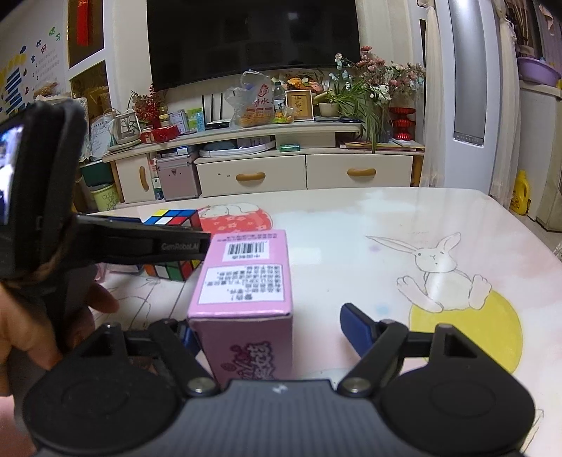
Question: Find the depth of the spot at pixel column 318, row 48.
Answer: 100.4 cm

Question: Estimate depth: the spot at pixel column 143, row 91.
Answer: 117.2 cm

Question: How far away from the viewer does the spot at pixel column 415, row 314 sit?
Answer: 16.7 cm

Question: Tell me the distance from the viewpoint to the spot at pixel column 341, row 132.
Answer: 103.9 cm

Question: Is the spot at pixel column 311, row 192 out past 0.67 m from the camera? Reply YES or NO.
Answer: NO

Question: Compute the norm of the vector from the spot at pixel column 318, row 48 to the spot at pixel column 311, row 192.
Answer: 109.5 cm

